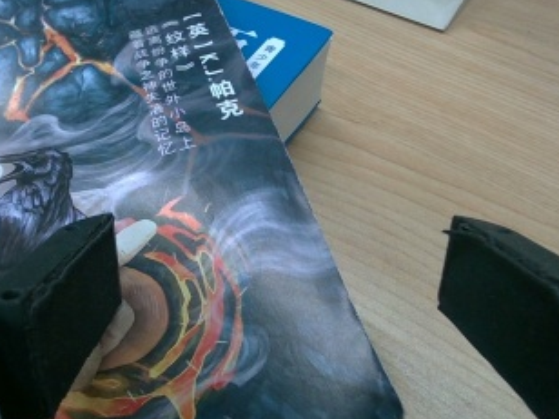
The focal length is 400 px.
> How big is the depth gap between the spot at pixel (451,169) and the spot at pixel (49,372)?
~11.8 cm
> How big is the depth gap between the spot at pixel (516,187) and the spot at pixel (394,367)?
~3.4 cm
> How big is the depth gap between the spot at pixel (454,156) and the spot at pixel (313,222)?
~7.4 cm
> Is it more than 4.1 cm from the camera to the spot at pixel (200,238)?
yes
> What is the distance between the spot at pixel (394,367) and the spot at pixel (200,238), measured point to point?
~8.3 cm
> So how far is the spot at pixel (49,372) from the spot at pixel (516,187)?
~17.9 cm
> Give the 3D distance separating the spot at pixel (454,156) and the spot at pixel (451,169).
~0.7 cm
